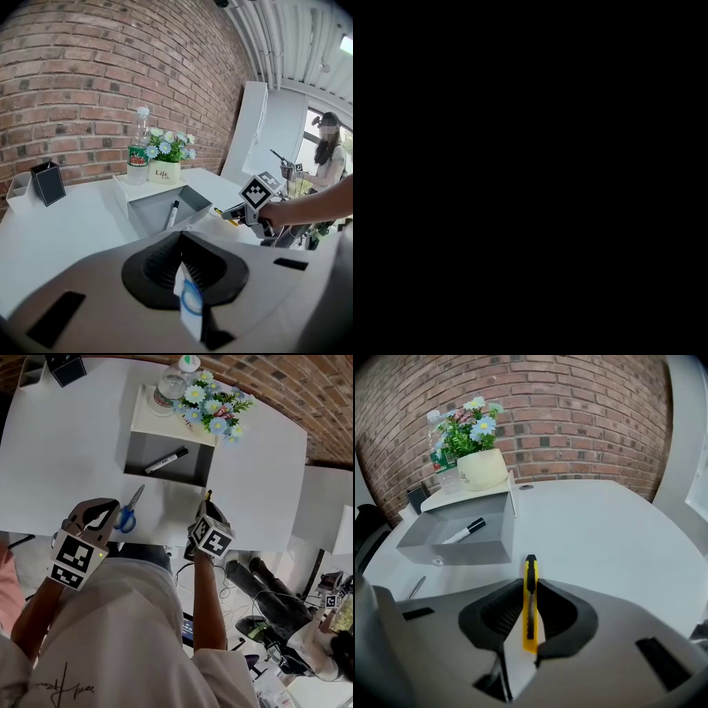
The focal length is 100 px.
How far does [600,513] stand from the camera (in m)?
0.234

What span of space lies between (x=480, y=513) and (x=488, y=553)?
149mm

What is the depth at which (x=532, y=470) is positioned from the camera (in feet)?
1.417

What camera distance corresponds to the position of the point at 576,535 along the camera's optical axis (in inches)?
7.36

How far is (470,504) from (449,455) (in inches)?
5.54

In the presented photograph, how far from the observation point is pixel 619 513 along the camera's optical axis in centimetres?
22.8

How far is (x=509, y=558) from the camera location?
0.483 ft

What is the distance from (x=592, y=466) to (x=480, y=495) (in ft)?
1.780

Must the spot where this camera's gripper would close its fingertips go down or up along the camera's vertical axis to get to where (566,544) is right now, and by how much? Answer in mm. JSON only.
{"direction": "up", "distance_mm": 27}

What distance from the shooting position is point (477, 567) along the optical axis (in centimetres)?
15.4

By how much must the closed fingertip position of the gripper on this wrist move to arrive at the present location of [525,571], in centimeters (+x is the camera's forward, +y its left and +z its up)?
(1.7, 0.1, 0.1)

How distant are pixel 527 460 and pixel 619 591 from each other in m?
0.511

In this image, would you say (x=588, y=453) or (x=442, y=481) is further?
(x=588, y=453)

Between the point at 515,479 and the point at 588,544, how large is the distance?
0.426m

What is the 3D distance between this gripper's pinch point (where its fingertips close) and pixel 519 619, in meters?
0.067

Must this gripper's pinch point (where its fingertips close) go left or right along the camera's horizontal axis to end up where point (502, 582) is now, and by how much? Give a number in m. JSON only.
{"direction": "left", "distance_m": 0.036}

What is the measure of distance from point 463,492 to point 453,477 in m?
0.057

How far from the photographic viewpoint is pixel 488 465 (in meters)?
0.181

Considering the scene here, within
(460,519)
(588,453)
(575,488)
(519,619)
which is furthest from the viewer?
(588,453)

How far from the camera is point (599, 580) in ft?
0.401

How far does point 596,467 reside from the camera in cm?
43.5

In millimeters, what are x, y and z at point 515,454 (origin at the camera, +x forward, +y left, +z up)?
(377, 70, 329)

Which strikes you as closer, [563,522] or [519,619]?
[519,619]

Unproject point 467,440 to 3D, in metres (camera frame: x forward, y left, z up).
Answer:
(0.132, 0.115, 0.162)

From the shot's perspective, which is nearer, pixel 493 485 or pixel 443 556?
pixel 443 556

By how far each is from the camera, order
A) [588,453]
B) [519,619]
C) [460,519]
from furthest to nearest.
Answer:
[588,453]
[460,519]
[519,619]

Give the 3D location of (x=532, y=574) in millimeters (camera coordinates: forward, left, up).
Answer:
(122, 0, -52)
